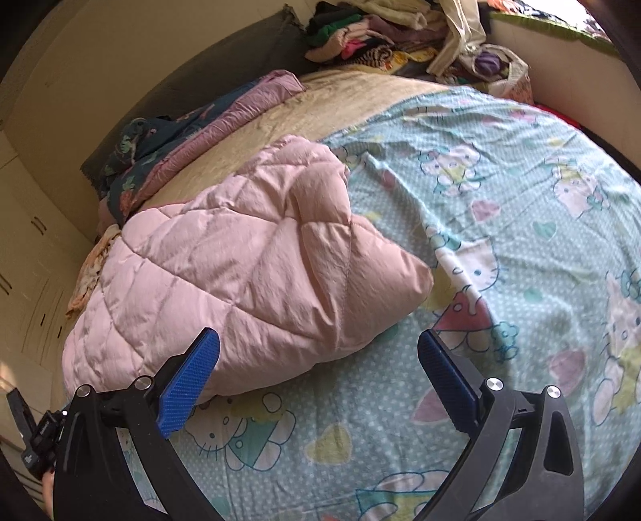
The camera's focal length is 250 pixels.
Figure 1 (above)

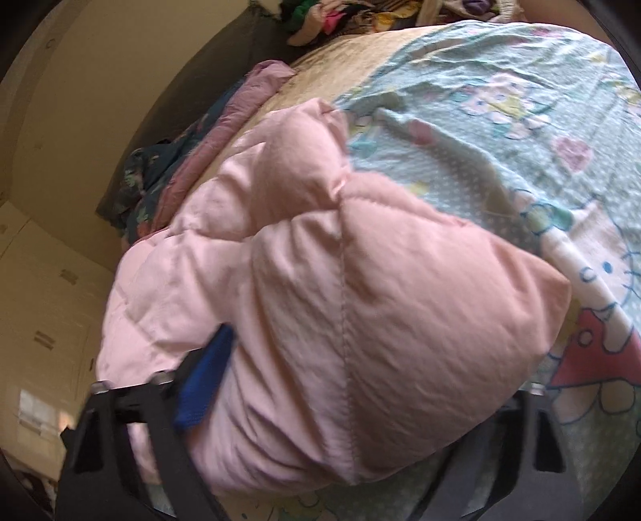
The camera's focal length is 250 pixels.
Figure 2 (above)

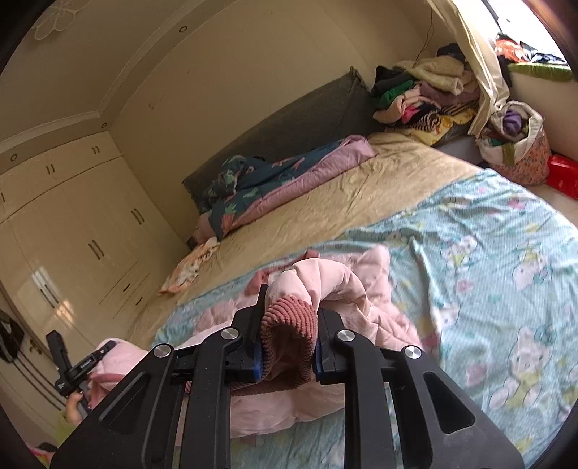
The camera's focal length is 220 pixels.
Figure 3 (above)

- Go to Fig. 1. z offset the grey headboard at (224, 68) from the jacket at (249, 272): 1.100 meters.
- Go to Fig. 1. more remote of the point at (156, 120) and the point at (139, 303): The point at (156, 120).
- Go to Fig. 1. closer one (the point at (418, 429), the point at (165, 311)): The point at (418, 429).
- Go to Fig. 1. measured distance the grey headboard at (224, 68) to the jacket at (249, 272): 1.896 meters.
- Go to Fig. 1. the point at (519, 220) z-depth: 0.169 meters.
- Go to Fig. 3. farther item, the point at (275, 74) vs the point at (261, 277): The point at (275, 74).
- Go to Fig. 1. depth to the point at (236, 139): 0.817 meters.
